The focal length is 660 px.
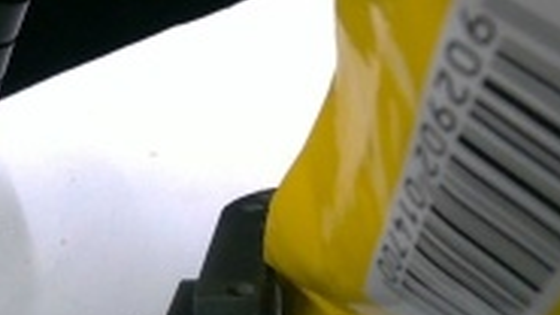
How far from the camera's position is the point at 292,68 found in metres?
0.357

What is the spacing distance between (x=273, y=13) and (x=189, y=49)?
55 millimetres

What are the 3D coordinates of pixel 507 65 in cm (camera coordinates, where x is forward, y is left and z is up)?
(4.4, -1.5, 0.6)

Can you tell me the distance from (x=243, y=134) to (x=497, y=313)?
0.268 metres

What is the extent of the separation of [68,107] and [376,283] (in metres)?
0.326

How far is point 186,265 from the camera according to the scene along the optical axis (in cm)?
26.7

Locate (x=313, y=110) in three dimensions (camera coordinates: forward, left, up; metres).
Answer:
(0.325, -0.017, 0.022)

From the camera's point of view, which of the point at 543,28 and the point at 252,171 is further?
the point at 252,171

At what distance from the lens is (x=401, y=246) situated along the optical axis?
64 millimetres

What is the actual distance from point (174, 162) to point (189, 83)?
2.46 inches

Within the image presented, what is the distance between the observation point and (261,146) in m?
0.313

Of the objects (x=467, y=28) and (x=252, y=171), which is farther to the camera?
(x=252, y=171)

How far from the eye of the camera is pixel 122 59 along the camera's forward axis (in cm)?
39.5

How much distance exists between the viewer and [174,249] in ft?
0.903

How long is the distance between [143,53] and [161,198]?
0.413 ft

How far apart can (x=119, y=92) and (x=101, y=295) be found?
0.456ft

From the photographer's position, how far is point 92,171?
32.4cm

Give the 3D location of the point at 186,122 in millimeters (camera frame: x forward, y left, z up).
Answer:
(338, 47, 17)

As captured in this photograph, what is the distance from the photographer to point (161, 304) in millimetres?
255

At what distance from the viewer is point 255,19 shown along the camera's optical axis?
1.312ft
